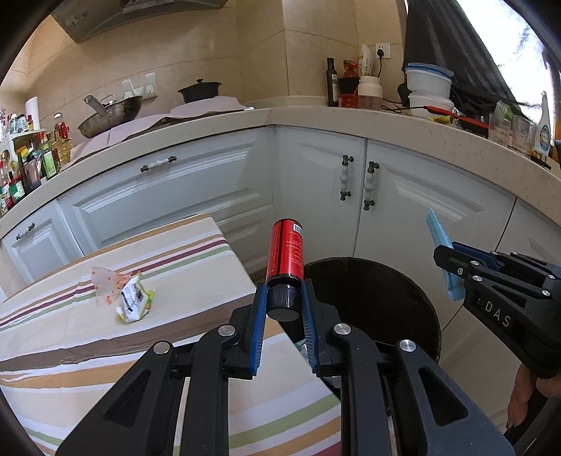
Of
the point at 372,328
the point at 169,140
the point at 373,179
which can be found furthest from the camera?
the point at 169,140

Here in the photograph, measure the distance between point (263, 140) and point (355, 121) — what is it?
1.288 feet

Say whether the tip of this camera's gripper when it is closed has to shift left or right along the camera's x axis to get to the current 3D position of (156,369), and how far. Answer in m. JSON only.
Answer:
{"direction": "left", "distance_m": 0.041}

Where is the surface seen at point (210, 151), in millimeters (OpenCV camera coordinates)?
(-234, -270, 626)

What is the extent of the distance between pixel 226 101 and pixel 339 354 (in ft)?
2.829

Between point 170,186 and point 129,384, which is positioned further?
point 170,186

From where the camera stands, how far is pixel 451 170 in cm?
27.5

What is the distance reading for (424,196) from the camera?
1.144 ft

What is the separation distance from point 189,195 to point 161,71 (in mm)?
797

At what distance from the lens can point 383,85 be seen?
2.420ft

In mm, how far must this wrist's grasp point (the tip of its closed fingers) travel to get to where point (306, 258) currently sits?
739

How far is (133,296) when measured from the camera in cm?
19.9

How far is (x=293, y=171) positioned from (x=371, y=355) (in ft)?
2.307

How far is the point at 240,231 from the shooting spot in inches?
33.22

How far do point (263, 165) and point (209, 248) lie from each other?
524mm

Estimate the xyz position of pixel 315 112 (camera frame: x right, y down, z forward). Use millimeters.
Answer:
(83, -313, 482)

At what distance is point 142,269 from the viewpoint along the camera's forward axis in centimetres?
27.5

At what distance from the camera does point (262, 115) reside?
641 millimetres

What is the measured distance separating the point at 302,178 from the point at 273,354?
23.44 inches

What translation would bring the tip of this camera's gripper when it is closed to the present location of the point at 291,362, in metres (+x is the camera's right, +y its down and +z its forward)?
(0.008, 0.075, 0.033)

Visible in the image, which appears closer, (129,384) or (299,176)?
(129,384)

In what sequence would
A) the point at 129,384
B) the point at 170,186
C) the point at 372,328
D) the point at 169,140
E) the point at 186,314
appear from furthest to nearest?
the point at 170,186 → the point at 169,140 → the point at 372,328 → the point at 186,314 → the point at 129,384

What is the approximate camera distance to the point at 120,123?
55.5 cm

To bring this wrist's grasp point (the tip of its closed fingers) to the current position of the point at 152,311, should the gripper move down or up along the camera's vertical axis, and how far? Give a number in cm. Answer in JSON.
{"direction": "down", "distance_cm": 5.6}

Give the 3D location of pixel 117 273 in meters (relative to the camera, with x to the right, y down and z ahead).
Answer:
(-0.228, 0.053, 0.229)

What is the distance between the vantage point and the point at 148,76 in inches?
26.14

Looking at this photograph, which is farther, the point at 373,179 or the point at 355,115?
the point at 373,179
